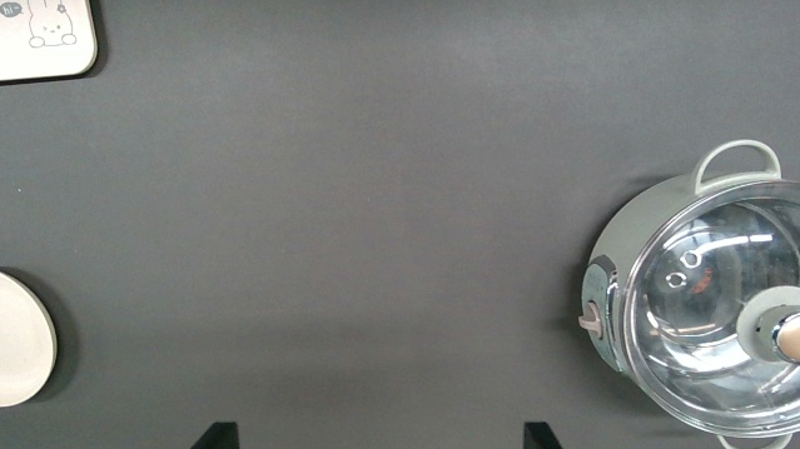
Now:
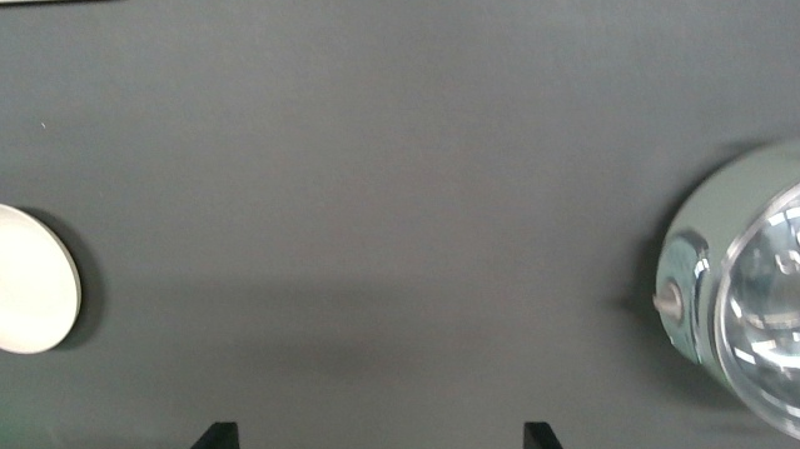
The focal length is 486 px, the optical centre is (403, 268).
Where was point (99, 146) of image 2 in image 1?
[72, 207]
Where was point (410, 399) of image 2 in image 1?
[374, 426]
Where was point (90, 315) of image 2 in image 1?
[65, 367]
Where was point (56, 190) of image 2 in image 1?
[32, 249]
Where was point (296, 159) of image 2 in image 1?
[256, 210]
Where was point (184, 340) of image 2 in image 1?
[158, 384]
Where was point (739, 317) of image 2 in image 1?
[656, 328]
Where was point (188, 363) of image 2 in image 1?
[162, 406]
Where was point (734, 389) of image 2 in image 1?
[649, 393]
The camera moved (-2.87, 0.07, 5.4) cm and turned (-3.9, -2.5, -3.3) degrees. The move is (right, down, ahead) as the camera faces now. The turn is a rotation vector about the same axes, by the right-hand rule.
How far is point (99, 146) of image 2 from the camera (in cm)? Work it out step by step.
Same point in image 1: (72, 207)
Lens distortion: small
With the camera's turn undone = (72, 207) rotated by (3.9, 2.5, 3.3) degrees = (103, 157)
Parallax in y = 157 - 146 = 11 px
Pixels from centre = 157 - 268 = -111 px
Depth = (focal length * move down - pixels from centre * move ahead) / parallax = (486 * 0.07 - (-111) * 5.4) / 11 = (34.02 - (-599.4)) / 11 = 633.42 / 11 = 57.6 cm
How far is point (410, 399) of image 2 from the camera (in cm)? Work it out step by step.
Same point in image 1: (374, 426)
Lens distortion: small
With the camera's turn undone = (374, 426) rotated by (3.9, 2.5, 3.3) degrees = (388, 389)
Parallax in x = 388 - 410 = -22 px
Pixels from centre = 388 - 403 = -15 px
Depth = (focal length * move right - pixels from centre * move ahead) / parallax = (486 * (-2.87) - (-15) * 5.4) / (-22) = (-1394.82 - (-81)) / (-22) = -1313.82 / (-22) = 59.7 cm
